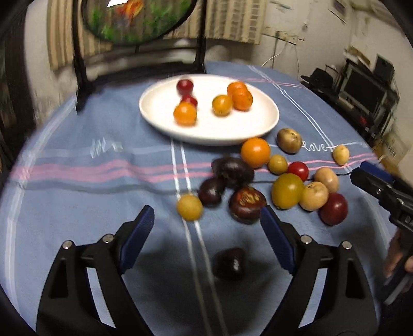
(1) What distance separates the dark fruit seen at (228, 262) from the camera?
Solution: 11.1 cm
(2) Estimate how far from the lens the spot at (303, 200) is.
Solution: 15.9 cm
(3) How much distance separates the camera from the spot at (284, 183)?
Solution: 15.8 cm
(4) What distance separates the dark fruit seen at (228, 262) from the spot at (190, 202)?
Solution: 6.6 cm
(5) From where this photo was taken, how far away is the spot at (270, 256)?
Solution: 13.1 cm
(6) What's the camera's distance to the spot at (153, 92)?
Solution: 28.8 cm
(7) please estimate depth for the spot at (75, 105)
Solution: 27.7 cm
(8) Please tell me the depth of the spot at (308, 185) as seen from the camera.
Solution: 16.7 cm
